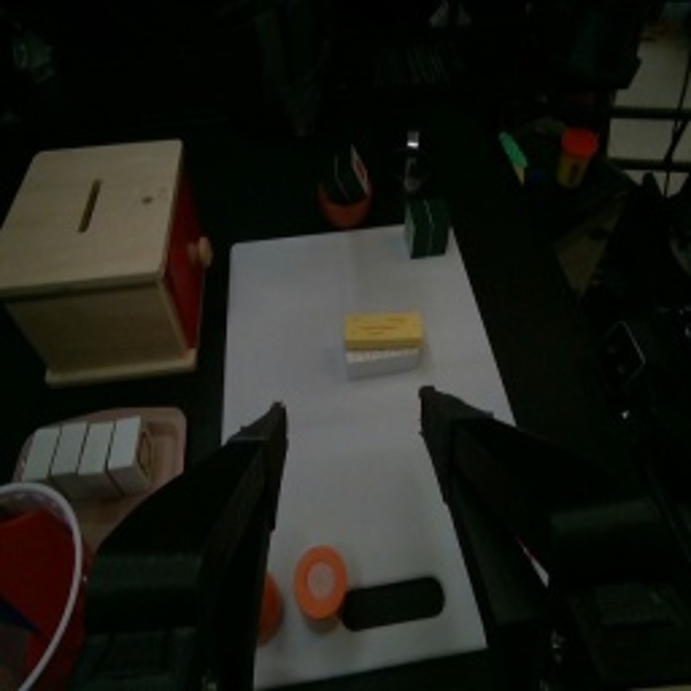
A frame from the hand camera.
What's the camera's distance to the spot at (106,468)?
It's roughly 32.4cm from the lens.
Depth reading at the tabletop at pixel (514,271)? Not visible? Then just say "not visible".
The depth is 45.8cm.
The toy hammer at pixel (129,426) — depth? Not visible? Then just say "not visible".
not visible
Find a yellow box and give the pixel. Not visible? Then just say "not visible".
(387,333)
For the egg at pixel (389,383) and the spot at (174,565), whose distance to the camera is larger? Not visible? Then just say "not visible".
not visible
